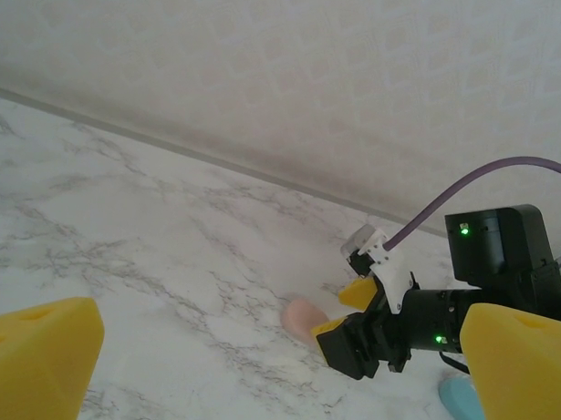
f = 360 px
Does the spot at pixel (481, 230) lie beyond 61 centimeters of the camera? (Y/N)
N.
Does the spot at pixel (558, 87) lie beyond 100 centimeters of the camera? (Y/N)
N.
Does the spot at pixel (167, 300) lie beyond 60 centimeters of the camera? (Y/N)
N.
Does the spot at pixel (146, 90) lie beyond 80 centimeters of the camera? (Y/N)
N.
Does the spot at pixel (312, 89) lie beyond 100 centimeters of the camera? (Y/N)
N.
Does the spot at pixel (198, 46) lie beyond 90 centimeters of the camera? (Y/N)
N.
